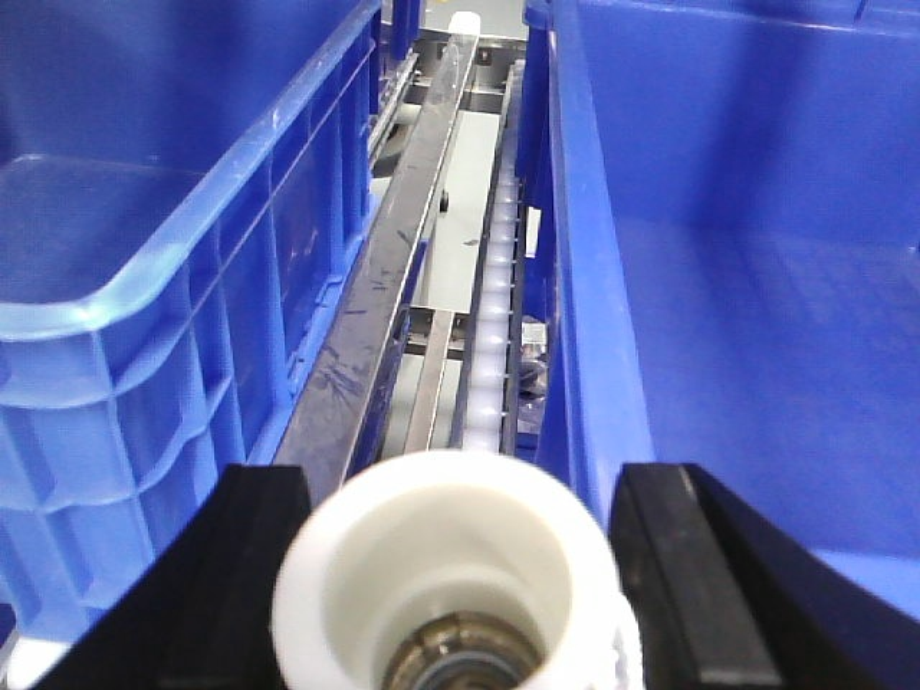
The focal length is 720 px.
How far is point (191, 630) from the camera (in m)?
0.075
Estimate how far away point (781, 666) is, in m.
0.072
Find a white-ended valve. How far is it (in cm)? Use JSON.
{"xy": [454, 571], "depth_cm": 10.3}
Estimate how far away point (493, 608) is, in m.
0.102
